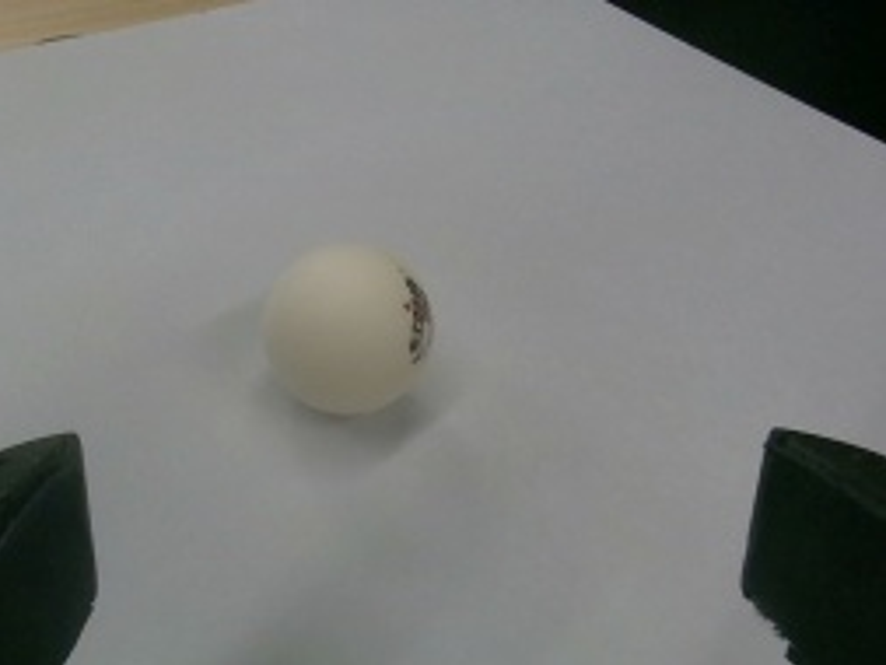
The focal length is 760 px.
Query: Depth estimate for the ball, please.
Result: 16.2 cm
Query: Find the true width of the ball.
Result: 3.7 cm
